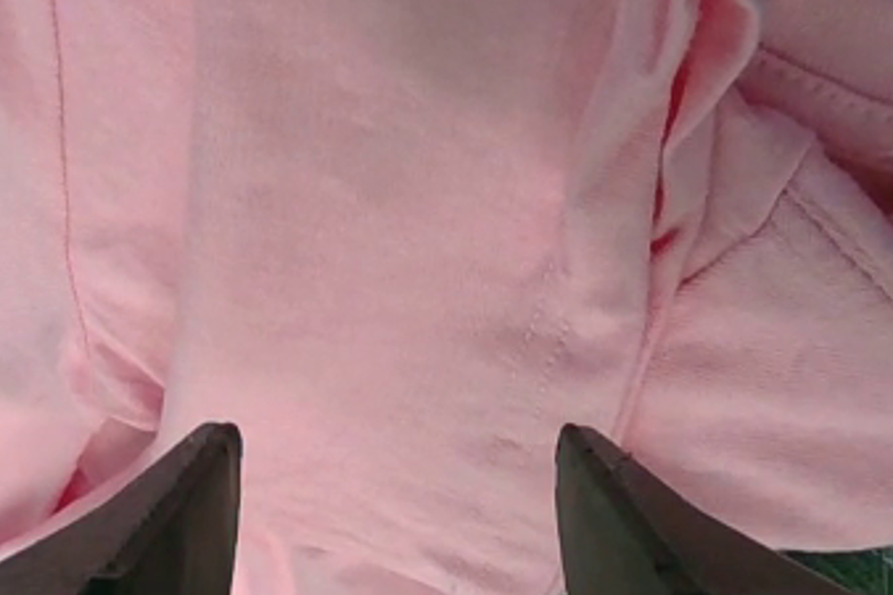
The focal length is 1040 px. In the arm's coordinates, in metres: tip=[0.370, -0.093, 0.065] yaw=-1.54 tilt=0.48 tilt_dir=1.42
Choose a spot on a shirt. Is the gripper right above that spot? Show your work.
Shirt: at (397, 59)
Where the gripper would land: (515, 256)
Gap right in the image ≈ -0.020 m
Gap up in the image ≈ 0.037 m
Image right, in the arm's axes = (cos(yaw), sin(yaw)) = (cos(-1.54), sin(-1.54)) = (0.031, -1.000)
Image up, in the arm's axes = (-sin(yaw), cos(yaw)) = (1.000, 0.031)
Move = gap right * image right + gap up * image up = -0.020 * (0.031, -1.000) + 0.037 * (1.000, 0.031) = (0.036, 0.021) m
Target = tip + move = (0.370, -0.093) + (0.036, 0.021) = (0.406, -0.072) m
Distance to move = sqrt(0.036^2 + 0.021^2) = 0.042 m
Lined up (within 0.02 m)? 0.042 >= 0.02, so no
